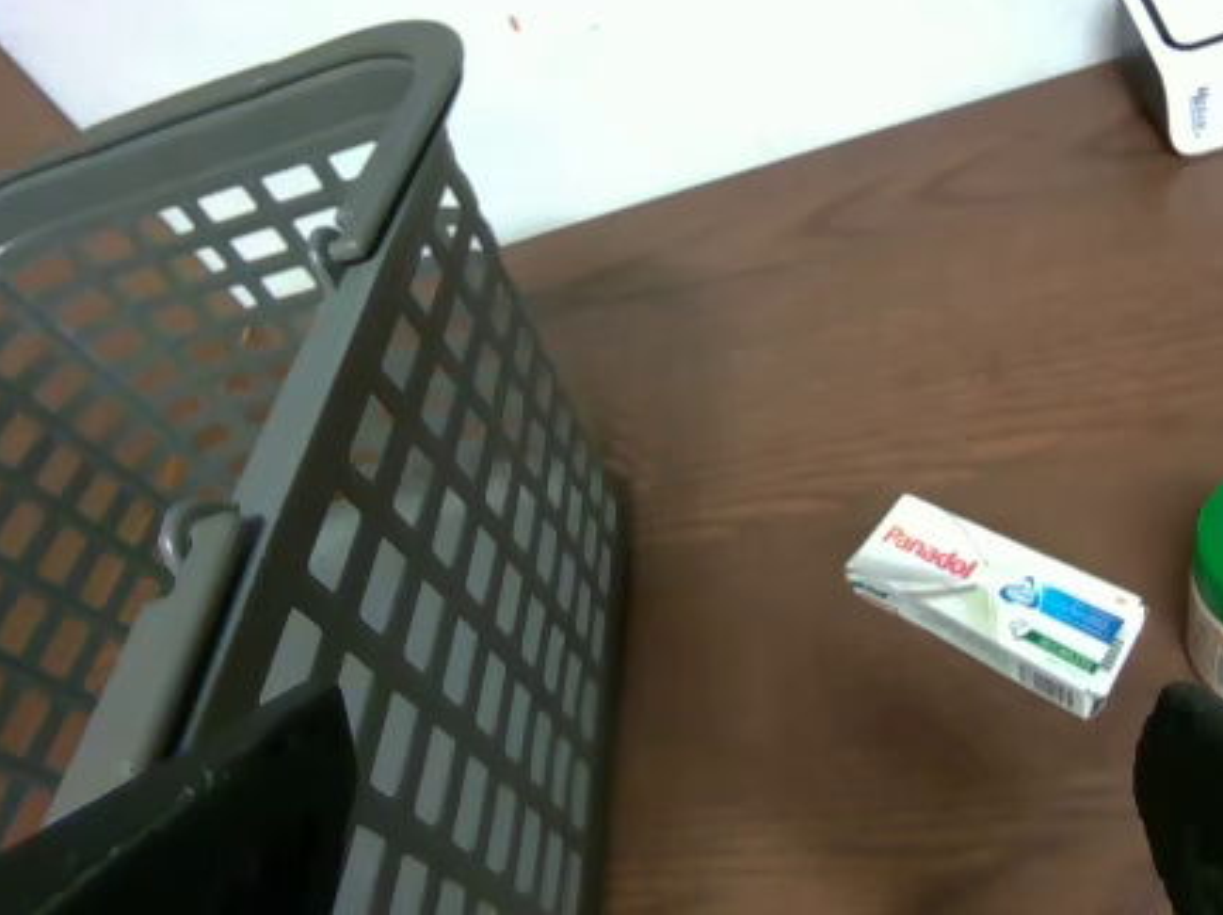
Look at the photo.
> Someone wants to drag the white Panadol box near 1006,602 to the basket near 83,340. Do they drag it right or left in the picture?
left
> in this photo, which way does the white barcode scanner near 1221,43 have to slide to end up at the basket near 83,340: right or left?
left
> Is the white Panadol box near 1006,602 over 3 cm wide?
yes
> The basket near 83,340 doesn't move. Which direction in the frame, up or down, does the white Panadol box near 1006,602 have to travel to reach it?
up
